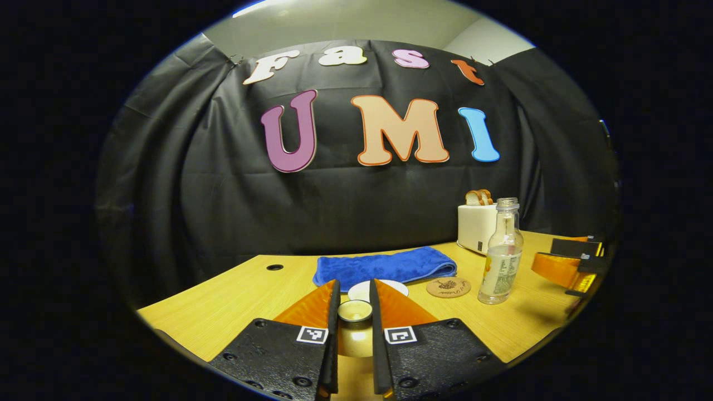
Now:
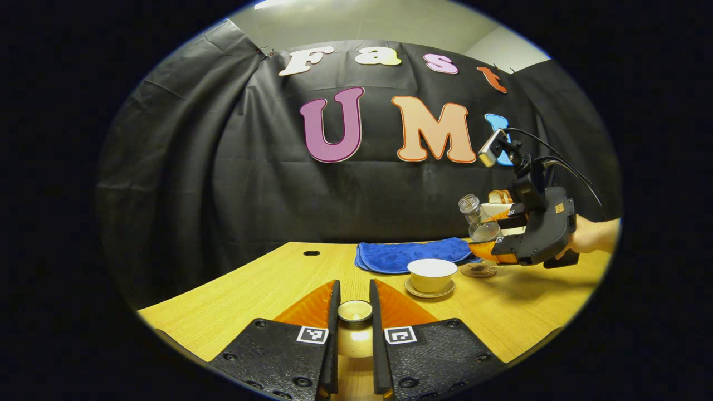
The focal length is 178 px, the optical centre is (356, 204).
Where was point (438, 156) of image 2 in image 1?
[404, 157]
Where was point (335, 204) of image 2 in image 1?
[297, 215]
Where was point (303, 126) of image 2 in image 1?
[264, 135]
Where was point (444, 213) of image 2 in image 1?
[415, 219]
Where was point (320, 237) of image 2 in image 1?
[289, 249]
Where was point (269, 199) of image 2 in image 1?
[235, 212]
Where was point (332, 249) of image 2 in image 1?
[296, 263]
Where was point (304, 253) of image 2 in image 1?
[267, 267]
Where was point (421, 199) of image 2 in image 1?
[389, 205]
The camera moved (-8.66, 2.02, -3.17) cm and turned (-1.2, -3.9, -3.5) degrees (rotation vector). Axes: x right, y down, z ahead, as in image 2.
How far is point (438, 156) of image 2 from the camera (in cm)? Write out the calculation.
Same point in image 1: (404, 157)
Lens distortion: too large to triangulate
Depth by eye ≈ 59.3 cm
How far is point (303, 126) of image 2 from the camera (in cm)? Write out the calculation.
Same point in image 1: (264, 135)
Lens distortion: too large to triangulate
Depth by eye ≈ 61.3 cm
